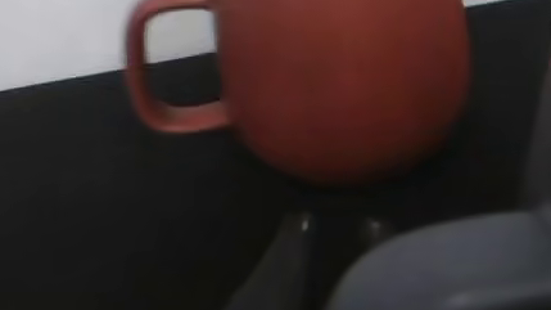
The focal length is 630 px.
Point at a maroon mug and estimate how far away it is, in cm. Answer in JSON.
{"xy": [341, 37], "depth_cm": 17.8}
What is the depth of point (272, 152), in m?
0.20
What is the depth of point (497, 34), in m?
0.28
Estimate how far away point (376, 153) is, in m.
0.19
